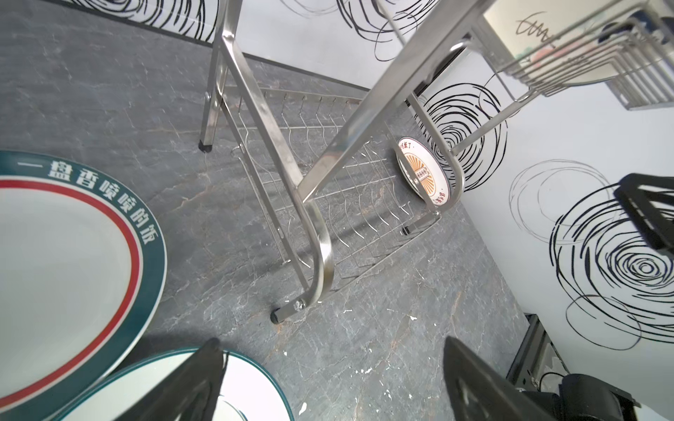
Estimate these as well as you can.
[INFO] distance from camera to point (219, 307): 25 cm.
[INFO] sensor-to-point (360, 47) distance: 59 cm.
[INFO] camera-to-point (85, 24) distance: 30 cm.
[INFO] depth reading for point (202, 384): 8 cm.
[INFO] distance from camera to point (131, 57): 31 cm.
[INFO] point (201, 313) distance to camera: 24 cm.
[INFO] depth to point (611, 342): 55 cm.
